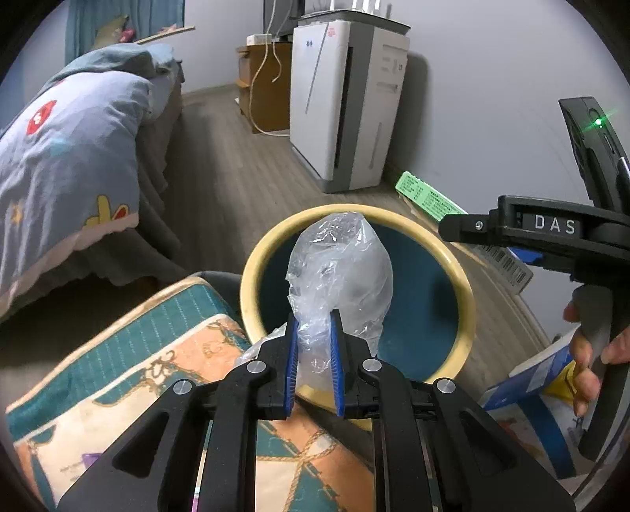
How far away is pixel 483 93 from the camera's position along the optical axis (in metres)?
0.390

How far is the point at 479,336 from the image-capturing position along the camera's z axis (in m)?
0.487

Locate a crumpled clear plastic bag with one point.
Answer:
(341, 276)

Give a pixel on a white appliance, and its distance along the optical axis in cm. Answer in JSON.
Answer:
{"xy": [347, 106], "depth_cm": 57.2}

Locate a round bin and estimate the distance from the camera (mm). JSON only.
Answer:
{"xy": [420, 295], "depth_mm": 321}

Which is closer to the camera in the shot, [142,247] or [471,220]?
[471,220]

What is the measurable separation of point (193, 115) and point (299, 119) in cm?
121.7

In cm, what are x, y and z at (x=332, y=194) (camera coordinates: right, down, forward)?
(5.8, -22.2, 80.1)

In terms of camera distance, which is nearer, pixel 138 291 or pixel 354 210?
pixel 354 210

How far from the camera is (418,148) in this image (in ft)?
2.247

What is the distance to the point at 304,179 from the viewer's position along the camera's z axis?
84.8 cm

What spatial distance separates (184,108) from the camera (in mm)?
1598

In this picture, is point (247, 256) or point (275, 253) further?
point (247, 256)

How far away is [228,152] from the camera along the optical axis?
0.981 m

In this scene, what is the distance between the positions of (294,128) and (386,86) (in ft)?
1.428

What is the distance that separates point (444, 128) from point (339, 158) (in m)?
0.341

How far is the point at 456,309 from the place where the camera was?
24.8cm

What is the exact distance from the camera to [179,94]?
118.7cm

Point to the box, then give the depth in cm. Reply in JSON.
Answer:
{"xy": [429, 201], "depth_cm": 16.5}

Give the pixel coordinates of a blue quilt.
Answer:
(67, 158)

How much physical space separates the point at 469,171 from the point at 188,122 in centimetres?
168.1

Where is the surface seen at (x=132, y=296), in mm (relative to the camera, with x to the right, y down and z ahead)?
(-465, 92, 486)
